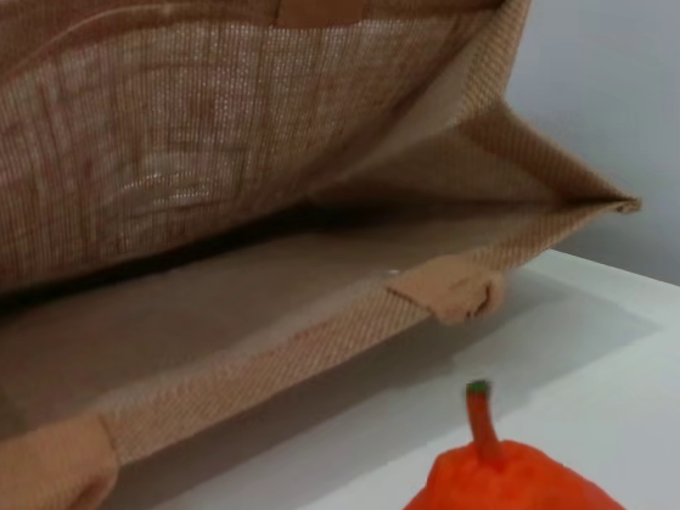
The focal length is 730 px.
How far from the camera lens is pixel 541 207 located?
422 mm

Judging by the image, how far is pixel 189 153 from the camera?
16.63 inches

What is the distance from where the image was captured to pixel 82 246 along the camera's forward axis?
441mm

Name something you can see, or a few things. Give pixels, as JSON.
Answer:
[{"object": "orange", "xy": [515, 489]}]

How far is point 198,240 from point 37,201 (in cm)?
11.8

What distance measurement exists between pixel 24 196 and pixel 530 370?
0.269 meters

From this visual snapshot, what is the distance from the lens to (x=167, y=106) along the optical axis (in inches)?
15.33

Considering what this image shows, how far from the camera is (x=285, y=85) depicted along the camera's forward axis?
1.310 feet

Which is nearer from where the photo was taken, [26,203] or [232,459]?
[232,459]

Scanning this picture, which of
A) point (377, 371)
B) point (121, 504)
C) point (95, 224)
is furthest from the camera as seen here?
point (95, 224)

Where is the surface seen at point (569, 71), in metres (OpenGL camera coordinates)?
(0.152, 0.122, -0.486)

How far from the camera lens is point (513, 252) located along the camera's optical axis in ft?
1.232

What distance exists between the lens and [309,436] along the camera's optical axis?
1.019ft

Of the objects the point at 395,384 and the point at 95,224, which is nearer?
the point at 395,384

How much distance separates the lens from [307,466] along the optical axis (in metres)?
0.293

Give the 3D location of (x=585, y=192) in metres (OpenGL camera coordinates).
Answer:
(0.137, 0.035, -0.409)

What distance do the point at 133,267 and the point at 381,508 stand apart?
10.64 inches

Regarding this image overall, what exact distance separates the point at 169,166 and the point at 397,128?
0.134 metres
